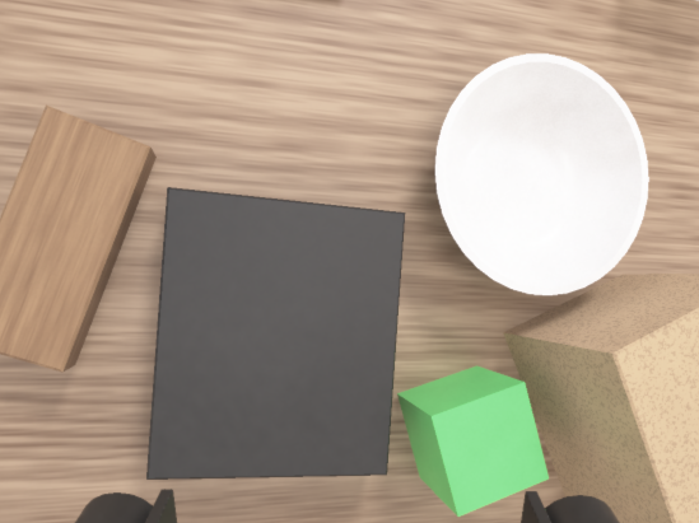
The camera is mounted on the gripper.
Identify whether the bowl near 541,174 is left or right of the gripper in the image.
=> right
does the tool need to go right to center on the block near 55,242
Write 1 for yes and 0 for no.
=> 0
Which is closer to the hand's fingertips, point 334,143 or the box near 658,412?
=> the box near 658,412
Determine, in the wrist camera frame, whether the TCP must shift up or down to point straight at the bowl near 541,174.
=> up
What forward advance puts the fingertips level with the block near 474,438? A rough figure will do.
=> approx. 90 millimetres
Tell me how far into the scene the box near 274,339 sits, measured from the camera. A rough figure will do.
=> approx. 186 millimetres
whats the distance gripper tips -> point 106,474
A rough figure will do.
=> approx. 143 millimetres
